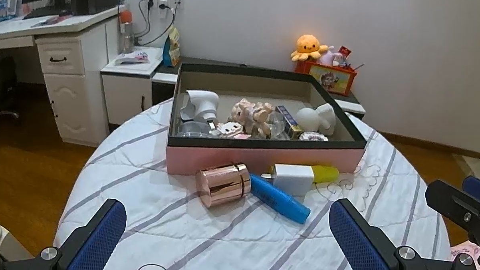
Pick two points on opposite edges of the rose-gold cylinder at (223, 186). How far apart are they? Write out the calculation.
True size ≈ 3.9 cm
Edges: (220, 167), (226, 202)
Size in pixels = √((226 - 220)² + (202 - 167)²) = 36 px
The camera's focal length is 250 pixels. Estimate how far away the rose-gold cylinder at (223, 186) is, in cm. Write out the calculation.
Distance from the camera = focal length · true size / size in pixels = 250 · 3.9 / 36 = 27.1 cm
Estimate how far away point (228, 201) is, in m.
0.271
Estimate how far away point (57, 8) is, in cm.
114.4
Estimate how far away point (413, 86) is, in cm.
144.7
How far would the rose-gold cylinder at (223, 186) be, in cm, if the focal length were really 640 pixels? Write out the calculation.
Distance from the camera = focal length · true size / size in pixels = 640 · 3.9 / 36 = 69.3 cm
